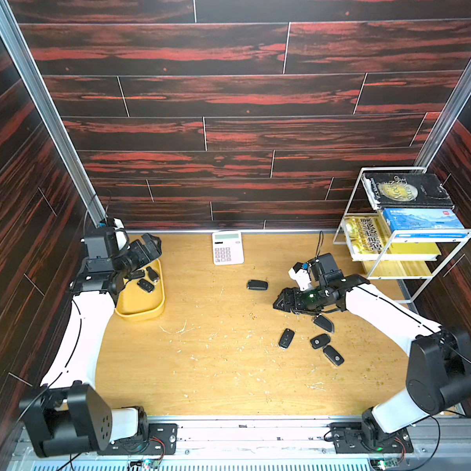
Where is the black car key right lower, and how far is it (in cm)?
(338, 360), 87.7 cm
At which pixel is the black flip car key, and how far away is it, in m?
(143, 284), 1.044 m
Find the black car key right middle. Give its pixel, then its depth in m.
(317, 342), 0.911 m
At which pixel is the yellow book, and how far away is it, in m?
(369, 235), 0.958 m
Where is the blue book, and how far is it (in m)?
(404, 222), 0.770 m
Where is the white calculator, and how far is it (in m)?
(227, 245), 1.161 m
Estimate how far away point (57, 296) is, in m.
0.93
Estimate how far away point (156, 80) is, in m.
0.79
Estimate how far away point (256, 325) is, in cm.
96.7
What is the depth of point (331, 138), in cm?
93.1
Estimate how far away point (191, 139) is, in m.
0.93
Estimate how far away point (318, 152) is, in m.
0.96
